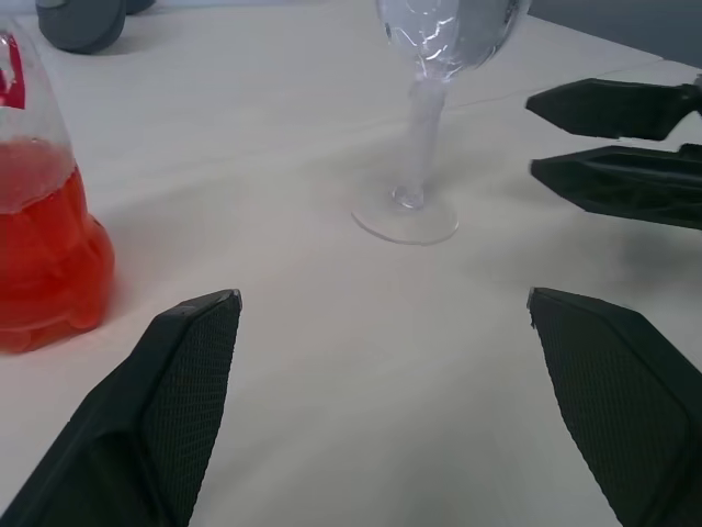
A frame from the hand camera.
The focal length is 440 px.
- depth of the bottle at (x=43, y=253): 0.16m.
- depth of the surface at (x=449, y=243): 0.26m.
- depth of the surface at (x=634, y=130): 0.22m.
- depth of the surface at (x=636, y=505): 0.07m.
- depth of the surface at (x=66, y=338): 0.19m.
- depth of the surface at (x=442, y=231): 0.26m.
